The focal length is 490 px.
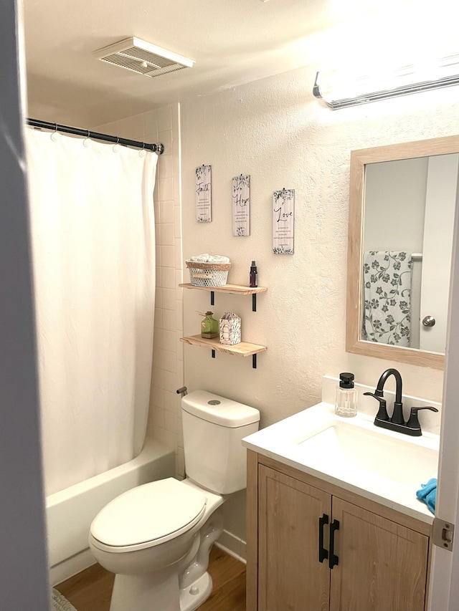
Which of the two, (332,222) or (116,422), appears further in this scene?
(116,422)

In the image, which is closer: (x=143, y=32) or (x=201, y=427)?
(x=143, y=32)

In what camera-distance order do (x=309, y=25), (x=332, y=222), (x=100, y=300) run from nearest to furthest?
1. (x=309, y=25)
2. (x=332, y=222)
3. (x=100, y=300)

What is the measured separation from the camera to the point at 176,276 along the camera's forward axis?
2566mm

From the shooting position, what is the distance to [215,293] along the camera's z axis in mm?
2369

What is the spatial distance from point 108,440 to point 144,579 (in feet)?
2.40

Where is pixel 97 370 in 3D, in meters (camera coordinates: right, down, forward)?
(-0.64, 0.32, 2.37)

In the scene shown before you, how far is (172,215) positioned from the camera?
255 centimetres

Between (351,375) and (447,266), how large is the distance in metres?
0.53

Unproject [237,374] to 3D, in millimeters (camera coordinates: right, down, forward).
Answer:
(36, 333, 2340)

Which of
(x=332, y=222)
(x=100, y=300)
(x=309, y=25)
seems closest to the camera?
(x=309, y=25)

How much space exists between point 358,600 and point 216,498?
2.67ft

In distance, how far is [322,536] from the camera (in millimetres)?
1566

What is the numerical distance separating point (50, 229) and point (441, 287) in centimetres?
160

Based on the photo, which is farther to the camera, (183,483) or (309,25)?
(183,483)

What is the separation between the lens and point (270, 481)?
1.71 m

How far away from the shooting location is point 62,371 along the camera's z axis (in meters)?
2.24

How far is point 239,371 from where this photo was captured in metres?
2.32

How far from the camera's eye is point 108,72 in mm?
1992

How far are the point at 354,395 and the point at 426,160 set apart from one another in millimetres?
880

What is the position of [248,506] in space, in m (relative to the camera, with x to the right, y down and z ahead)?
(0.07, 0.75, 1.82)

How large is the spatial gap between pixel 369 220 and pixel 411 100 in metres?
0.41

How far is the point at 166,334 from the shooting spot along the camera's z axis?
8.77 ft
